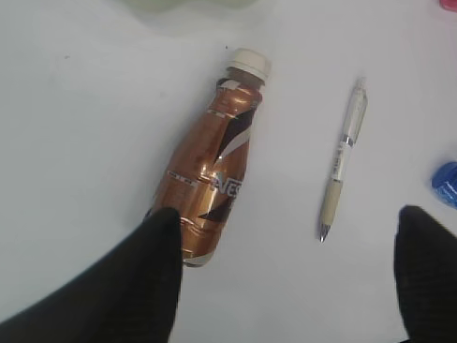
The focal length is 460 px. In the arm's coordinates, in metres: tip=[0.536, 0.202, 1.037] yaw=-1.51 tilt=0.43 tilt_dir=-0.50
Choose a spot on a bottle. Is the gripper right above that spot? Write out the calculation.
Bottle: at (201, 181)
Where the gripper would land: (212, 161)
Error right in the picture ≈ -0.008 m
Error up in the picture ≈ -0.015 m
Picture right, in the arm's axes = (cos(yaw), sin(yaw)) = (cos(-1.51), sin(-1.51)) = (0.061, -0.998)
Picture up, in the arm's axes = (-sin(yaw), cos(yaw)) = (0.998, 0.061)
Move = error right * picture right + error up * picture up = -0.008 * (0.061, -0.998) + (-0.015) * (0.998, 0.061) = (-0.015, 0.007) m
Goal = tip + move = (0.536, 0.202) + (-0.015, 0.007) = (0.521, 0.209) m
Length of the move = sqrt((-0.015)^2 + 0.007^2) = 0.017 m
Lined up (within 0.02 m)? 0.017 < 0.02, so yes
